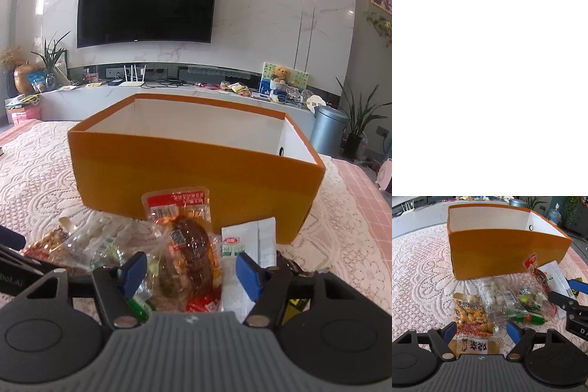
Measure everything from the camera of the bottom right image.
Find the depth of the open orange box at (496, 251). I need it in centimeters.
approx. 19.1 centimeters

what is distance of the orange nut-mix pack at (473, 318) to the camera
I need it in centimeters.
approx. 16.6 centimeters

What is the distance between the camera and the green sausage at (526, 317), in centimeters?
approx. 18.3 centimeters

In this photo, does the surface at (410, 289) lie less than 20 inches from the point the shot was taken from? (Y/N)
Y

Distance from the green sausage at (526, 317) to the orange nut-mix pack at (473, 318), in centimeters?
approx. 8.9 centimeters

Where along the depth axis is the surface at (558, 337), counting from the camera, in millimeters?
approx. 76 millimeters

